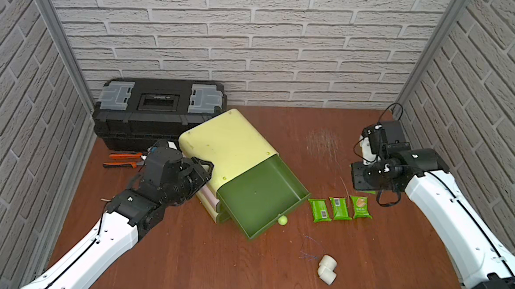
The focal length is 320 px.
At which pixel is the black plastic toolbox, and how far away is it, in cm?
(128, 114), 97.2 cm
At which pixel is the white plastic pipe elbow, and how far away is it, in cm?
(327, 265), 83.6 cm
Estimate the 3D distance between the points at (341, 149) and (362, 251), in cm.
35.7
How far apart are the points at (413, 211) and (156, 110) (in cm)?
84.6
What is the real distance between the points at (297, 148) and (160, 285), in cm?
61.9
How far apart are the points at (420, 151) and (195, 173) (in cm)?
43.6
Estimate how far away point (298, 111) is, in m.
1.242
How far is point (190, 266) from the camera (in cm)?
86.4
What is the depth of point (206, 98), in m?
1.019
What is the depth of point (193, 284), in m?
0.831
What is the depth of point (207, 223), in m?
0.941
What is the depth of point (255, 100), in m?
1.246
